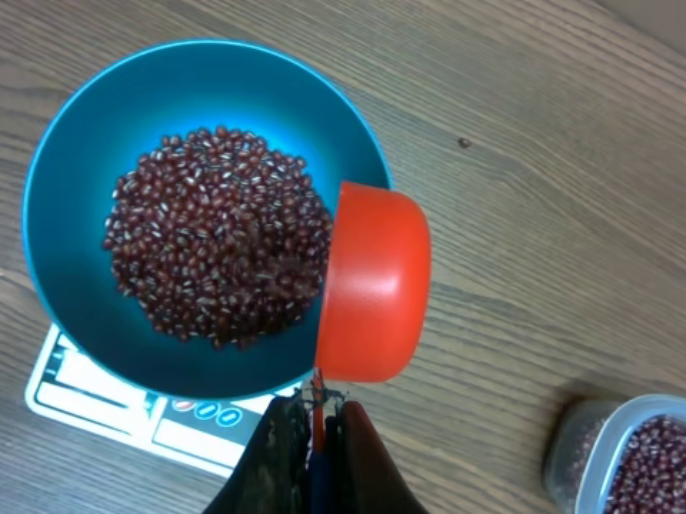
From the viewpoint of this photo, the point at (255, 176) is 267 mm away.
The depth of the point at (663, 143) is 381 mm.
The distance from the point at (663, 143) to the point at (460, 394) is 264 mm.
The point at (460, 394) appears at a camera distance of 339 mm.
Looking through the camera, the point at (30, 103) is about 288 mm away.
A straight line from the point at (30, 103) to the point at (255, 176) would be 159 mm long.
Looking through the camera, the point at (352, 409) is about 87 mm away.
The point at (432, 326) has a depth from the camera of 336 mm.
